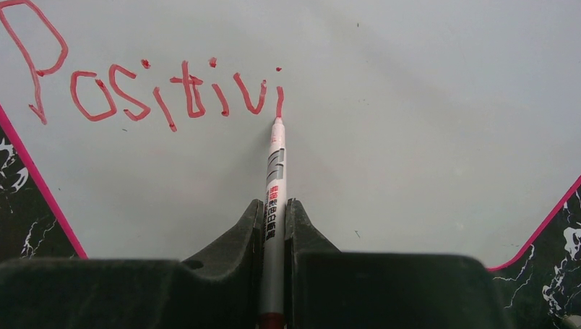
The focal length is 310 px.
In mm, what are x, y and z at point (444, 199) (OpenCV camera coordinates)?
(126, 28, 254)

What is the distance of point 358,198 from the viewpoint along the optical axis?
0.806 ft

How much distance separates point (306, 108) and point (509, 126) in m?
0.143

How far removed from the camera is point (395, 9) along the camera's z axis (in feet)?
0.536

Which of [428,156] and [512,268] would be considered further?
[512,268]

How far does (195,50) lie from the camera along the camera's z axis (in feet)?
0.555

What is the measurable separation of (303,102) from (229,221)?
0.117 metres

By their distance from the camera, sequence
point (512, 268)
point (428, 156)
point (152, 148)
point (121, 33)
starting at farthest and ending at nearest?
point (512, 268) > point (428, 156) > point (152, 148) > point (121, 33)

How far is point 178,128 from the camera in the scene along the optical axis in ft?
0.645

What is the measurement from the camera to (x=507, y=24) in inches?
6.79

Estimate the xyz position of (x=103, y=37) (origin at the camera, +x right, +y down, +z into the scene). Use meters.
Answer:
(-0.096, -0.065, 0.161)

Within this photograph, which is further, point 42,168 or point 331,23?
point 42,168

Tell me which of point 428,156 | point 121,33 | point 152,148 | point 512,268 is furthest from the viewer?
point 512,268

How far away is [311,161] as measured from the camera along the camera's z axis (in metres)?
0.220

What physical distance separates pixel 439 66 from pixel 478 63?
23 millimetres

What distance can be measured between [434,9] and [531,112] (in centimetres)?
10.7

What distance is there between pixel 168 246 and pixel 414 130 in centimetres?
21.3

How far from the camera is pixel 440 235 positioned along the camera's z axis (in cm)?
28.2

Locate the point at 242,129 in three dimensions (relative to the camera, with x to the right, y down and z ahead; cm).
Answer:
(-3.1, -2.2, 20.1)

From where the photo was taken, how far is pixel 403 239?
0.282 m

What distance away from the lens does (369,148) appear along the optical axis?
0.217m

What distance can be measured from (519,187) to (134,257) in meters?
0.325

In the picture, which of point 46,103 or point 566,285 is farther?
point 566,285
